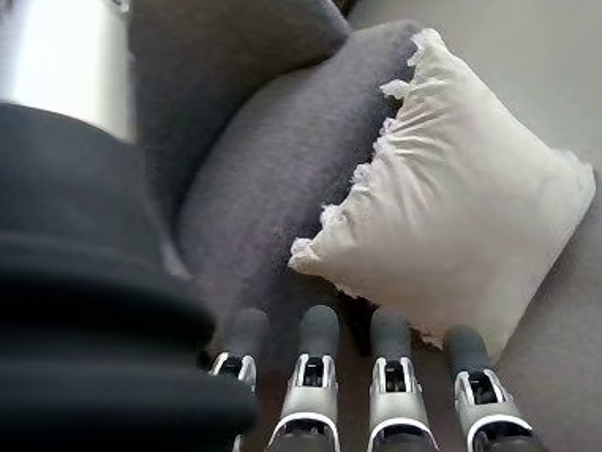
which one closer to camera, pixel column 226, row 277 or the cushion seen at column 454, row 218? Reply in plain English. That's the cushion seen at column 454, row 218.
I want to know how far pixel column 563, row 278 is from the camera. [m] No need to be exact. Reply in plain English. It's roughly 0.84 meters from the lens.
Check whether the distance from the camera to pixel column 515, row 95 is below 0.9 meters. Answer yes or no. No
